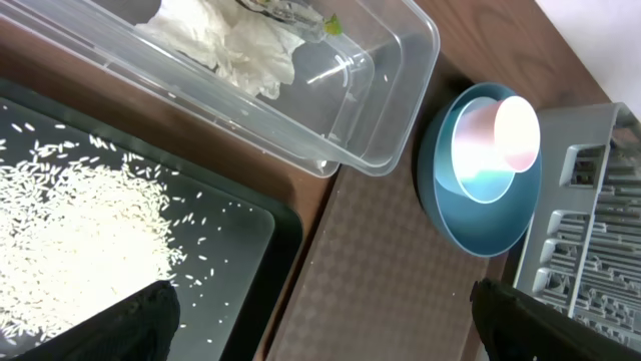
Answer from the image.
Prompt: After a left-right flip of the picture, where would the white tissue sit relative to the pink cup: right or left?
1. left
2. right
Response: 2. right

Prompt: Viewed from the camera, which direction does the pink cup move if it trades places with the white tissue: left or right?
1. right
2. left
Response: 2. left

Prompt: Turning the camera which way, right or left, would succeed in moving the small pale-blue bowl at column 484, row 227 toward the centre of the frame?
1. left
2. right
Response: 2. right

